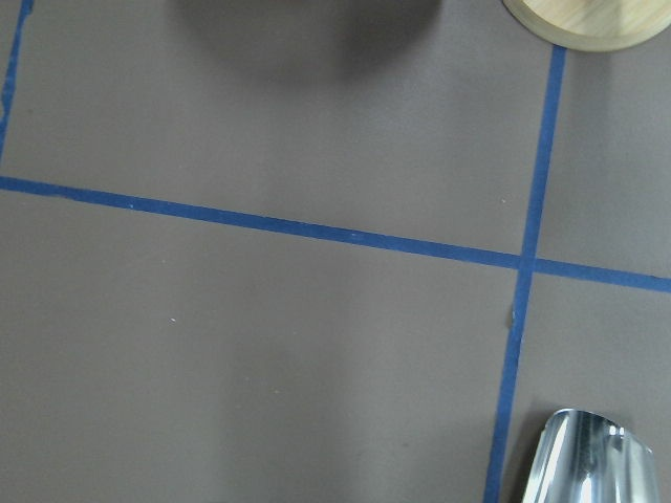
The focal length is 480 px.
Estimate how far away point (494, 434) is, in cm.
33.8
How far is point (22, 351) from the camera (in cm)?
36.6
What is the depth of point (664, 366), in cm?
33.2
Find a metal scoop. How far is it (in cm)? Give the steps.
Location: (588, 461)
Edge pixels: (536, 455), (651, 455)
Size in pixels = 651 - 536 = 115 px
Physical size ≈ 8.1 cm
Depth = focal length · physical size / size in pixels = 480 · 8.1 / 115 = 33.8 cm
